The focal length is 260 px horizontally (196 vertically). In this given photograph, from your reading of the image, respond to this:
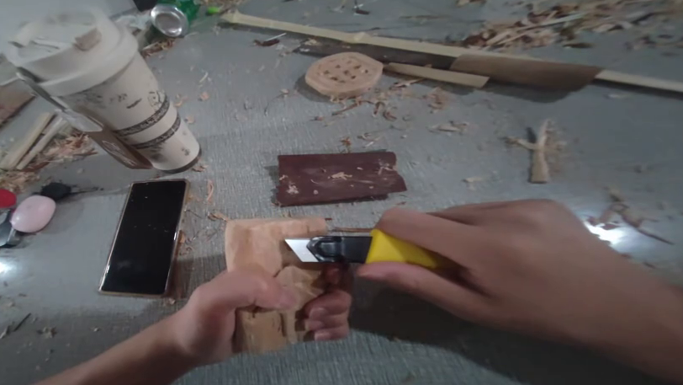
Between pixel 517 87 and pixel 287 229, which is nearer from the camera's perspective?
pixel 287 229

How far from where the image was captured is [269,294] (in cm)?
13.5

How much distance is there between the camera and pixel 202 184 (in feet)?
0.889

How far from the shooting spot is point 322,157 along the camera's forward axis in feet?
0.940

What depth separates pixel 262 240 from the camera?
0.489ft

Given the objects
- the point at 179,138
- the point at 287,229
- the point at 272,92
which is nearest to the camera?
the point at 287,229

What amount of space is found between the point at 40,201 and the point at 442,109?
482 millimetres

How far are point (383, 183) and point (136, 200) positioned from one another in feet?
0.849

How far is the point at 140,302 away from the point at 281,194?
19.7 cm

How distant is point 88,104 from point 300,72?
0.289 metres

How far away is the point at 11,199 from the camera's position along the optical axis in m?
0.211

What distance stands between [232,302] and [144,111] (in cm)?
20.1

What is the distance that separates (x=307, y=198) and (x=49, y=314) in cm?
31.1

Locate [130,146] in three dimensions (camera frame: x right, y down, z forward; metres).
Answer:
(-0.186, -0.059, 0.198)

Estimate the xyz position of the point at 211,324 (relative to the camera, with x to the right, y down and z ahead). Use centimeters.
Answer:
(-6.8, 9.8, 13.0)

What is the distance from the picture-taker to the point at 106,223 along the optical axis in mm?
233

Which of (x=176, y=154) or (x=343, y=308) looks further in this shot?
(x=176, y=154)

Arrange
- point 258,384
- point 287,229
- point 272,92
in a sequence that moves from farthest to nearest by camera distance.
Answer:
point 272,92, point 258,384, point 287,229

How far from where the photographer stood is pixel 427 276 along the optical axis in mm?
164

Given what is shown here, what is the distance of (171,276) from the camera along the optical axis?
213 millimetres

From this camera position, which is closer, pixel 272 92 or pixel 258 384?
pixel 258 384

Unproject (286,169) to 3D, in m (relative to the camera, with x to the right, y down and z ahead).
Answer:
(-0.055, -0.032, 0.279)

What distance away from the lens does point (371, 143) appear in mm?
314
